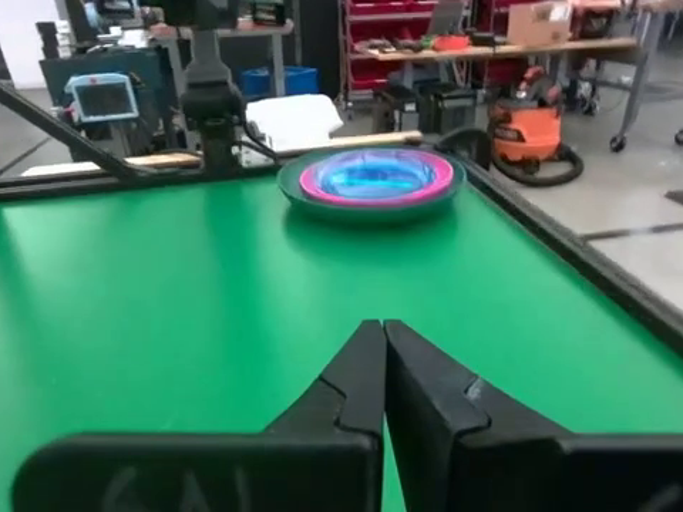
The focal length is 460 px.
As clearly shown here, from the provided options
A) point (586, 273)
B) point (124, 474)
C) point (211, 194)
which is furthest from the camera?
point (211, 194)

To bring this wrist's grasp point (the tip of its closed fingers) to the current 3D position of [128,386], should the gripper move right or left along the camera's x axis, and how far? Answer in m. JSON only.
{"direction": "left", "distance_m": 0.168}

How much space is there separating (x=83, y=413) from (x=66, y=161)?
12.447 feet

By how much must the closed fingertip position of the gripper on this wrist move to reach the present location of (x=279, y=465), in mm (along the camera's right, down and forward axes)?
(-14, -3, -75)

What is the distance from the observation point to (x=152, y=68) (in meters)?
2.43

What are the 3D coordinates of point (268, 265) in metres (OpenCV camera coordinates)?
(-0.078, 0.010, 0.490)

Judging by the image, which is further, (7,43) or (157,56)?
(7,43)

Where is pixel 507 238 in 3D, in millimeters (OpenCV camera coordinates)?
(187, -20, 522)

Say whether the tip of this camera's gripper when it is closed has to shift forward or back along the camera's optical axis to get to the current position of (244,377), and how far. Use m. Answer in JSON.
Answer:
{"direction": "forward", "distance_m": 0.235}

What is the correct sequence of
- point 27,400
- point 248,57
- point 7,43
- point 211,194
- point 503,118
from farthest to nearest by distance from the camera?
point 7,43
point 248,57
point 503,118
point 211,194
point 27,400

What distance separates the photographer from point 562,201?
246.1 cm

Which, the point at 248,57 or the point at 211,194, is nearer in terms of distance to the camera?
the point at 211,194

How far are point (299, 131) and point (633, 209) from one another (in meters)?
1.73

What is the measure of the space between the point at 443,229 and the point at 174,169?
42.5 cm

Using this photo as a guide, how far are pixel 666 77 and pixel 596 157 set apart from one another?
1.25 meters

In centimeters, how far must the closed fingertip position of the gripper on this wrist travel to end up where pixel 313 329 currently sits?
28.9

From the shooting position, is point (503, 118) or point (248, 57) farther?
point (248, 57)

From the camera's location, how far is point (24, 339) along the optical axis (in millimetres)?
390

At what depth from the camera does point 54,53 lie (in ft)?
7.93

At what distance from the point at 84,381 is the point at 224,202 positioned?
1.142 ft

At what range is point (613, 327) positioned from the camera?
37.8 centimetres

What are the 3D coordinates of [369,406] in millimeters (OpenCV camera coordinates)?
(4, 21, 65)

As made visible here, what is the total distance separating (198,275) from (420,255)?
236 millimetres

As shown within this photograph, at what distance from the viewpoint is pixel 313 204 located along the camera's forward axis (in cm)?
54.7

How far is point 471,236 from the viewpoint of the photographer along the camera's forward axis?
52.9cm

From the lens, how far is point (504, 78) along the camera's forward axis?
3.32 metres

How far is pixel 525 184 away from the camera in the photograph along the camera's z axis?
268.8 centimetres
